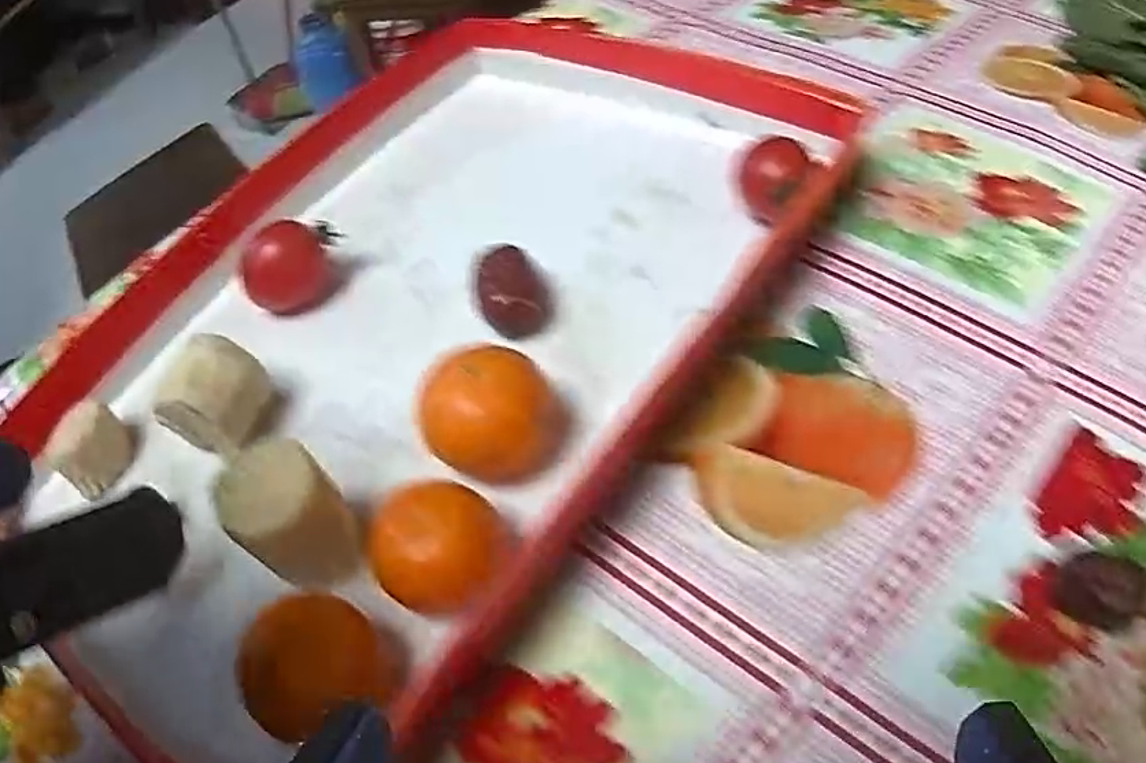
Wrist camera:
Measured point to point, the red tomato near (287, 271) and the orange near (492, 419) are 11 cm apart.
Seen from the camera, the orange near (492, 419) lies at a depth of 21 cm.
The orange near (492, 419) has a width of 3 cm.
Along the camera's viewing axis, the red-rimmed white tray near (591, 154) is 31 cm out.
